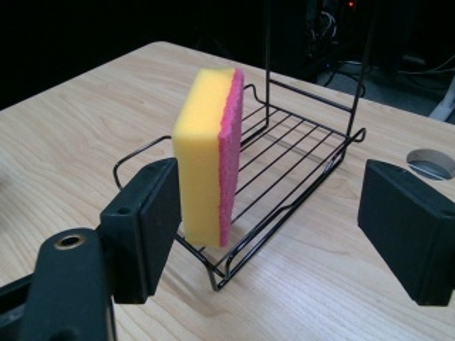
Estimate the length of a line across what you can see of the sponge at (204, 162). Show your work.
Real size ≈ 11.7 cm
Endpoints: (200, 244), (210, 70)
Size in the image = √((210 - 200)² + (244 - 70)²) = 174 px
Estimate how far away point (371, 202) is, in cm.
9.3
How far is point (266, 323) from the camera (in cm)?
22.1
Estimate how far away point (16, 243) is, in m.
0.29
